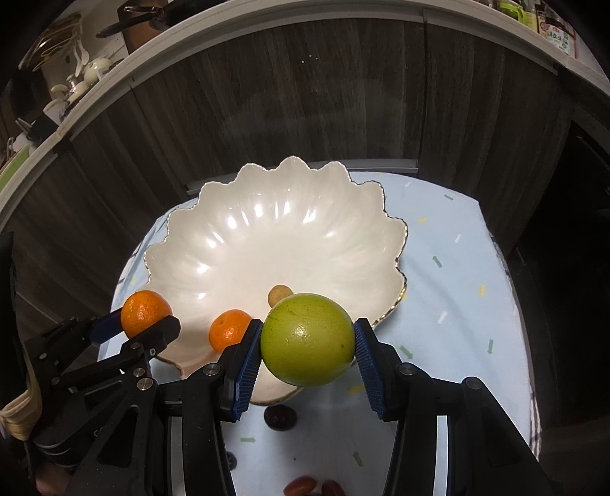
less depth (the smooth green fruit vs the pale blue cloth): the smooth green fruit
the smooth green fruit grasp width: 0.042 m
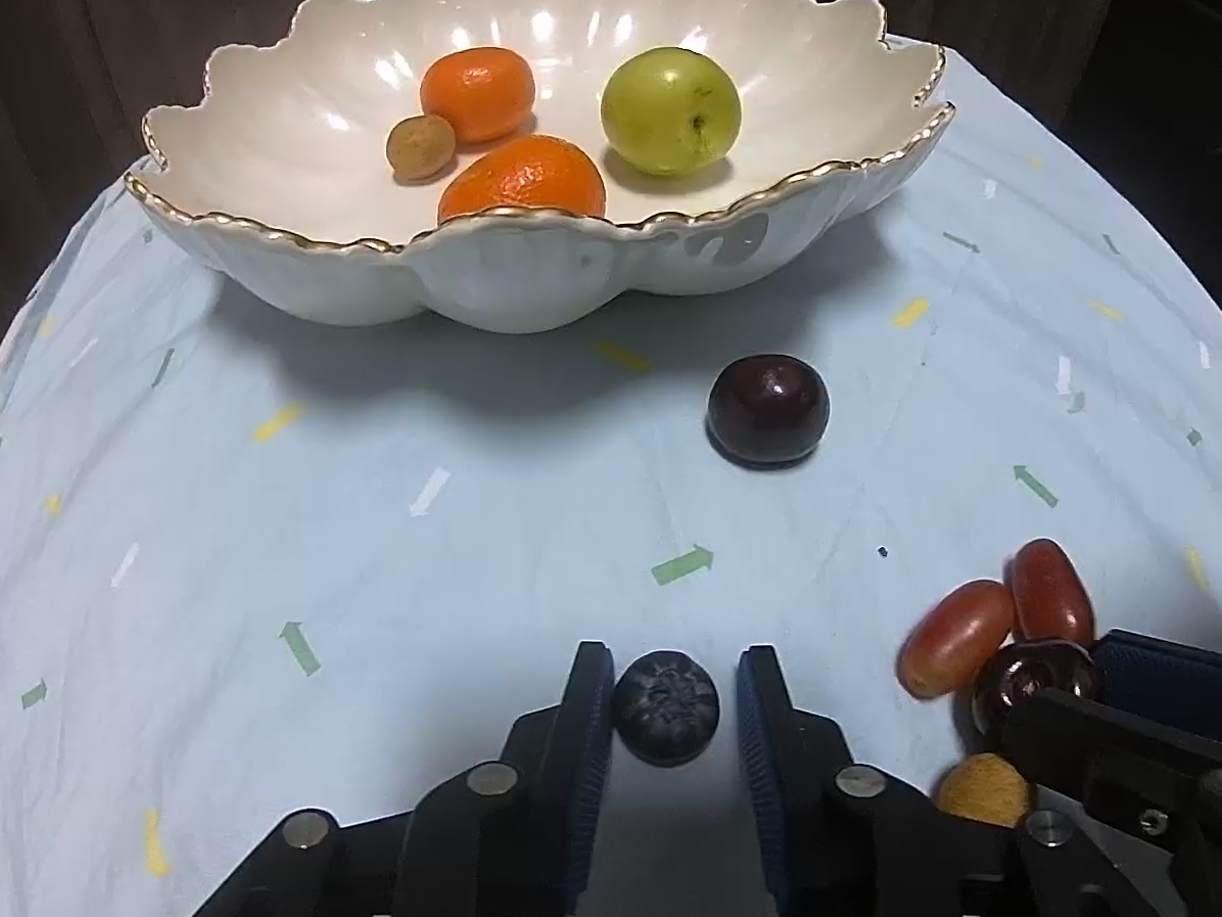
less depth (the dark plum seen at <770, 403> vs the small brown longan seen at <424, 139>): the dark plum
the dark plum seen at <770, 403> grasp width: 0.029 m
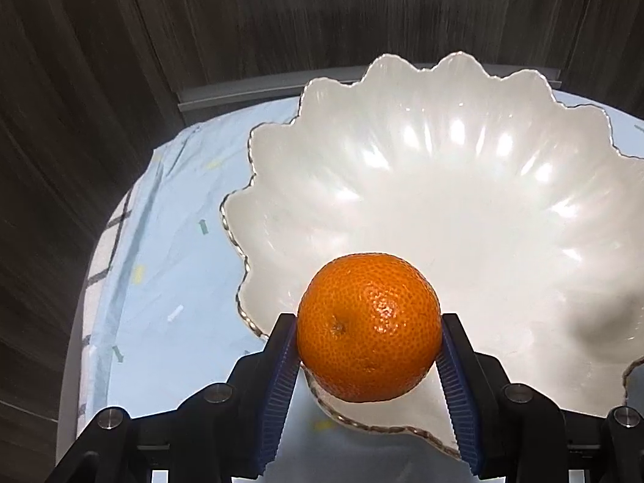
less depth (the white scalloped bowl vs the orange fruit seen at <369, 326>): the orange fruit
the orange fruit seen at <369, 326> grasp width: 0.041 m
